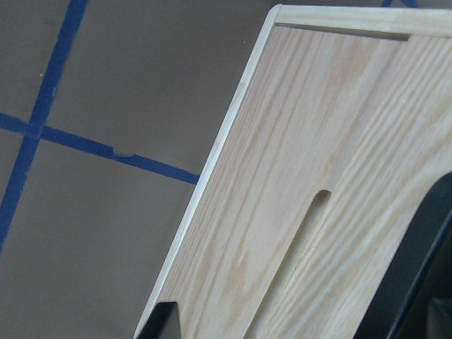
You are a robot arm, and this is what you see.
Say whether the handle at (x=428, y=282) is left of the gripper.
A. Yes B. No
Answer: B
